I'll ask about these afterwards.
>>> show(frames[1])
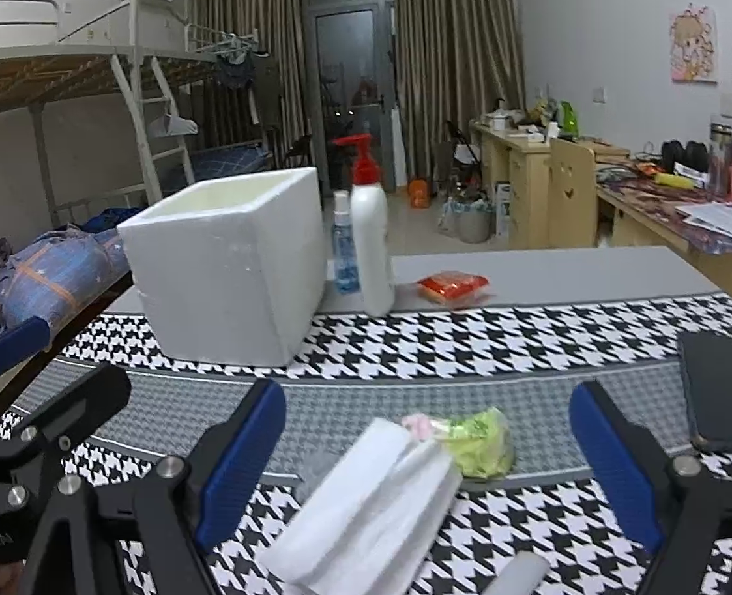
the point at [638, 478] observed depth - 64 millimetres
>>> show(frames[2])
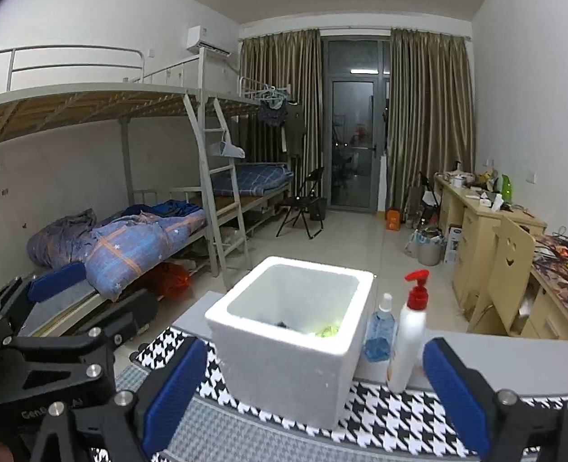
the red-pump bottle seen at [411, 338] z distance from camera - 310 millimetres
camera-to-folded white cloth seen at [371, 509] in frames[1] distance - 194 millimetres
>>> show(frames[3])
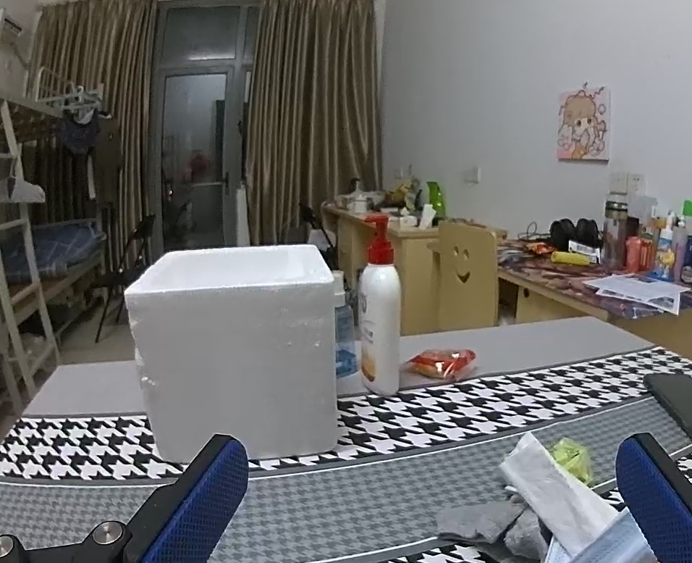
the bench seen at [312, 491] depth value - 331 millimetres
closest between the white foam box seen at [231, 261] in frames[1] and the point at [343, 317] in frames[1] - the white foam box seen at [231, 261] in frames[1]
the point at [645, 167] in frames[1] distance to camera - 1029 millimetres
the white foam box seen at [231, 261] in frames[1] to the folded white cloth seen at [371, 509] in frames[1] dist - 233 millimetres
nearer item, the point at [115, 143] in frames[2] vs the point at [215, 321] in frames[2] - the point at [215, 321] in frames[2]
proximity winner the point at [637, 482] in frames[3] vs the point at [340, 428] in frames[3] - the point at [637, 482] in frames[3]
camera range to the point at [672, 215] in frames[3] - 1098 millimetres
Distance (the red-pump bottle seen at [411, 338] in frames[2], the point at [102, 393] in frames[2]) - 341 millimetres
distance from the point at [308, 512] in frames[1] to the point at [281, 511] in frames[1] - 66 millimetres
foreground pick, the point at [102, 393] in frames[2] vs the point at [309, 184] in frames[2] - the point at [102, 393] in frames[2]
